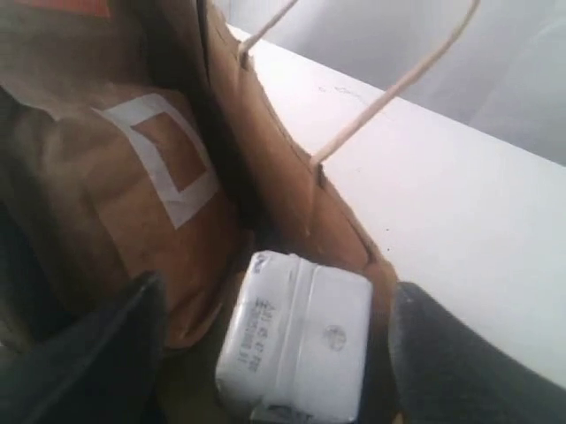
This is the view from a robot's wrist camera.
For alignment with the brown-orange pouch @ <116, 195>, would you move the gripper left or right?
Easy: left.
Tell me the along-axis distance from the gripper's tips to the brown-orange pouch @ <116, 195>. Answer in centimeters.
About 7.2 cm along the axis.
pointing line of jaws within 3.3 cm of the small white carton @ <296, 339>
Yep
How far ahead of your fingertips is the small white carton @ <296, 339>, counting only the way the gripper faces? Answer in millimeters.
That'd be 12 mm.
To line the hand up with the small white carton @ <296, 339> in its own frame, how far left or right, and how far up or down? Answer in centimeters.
You'd move 0.5 cm to the right and 2.0 cm down.
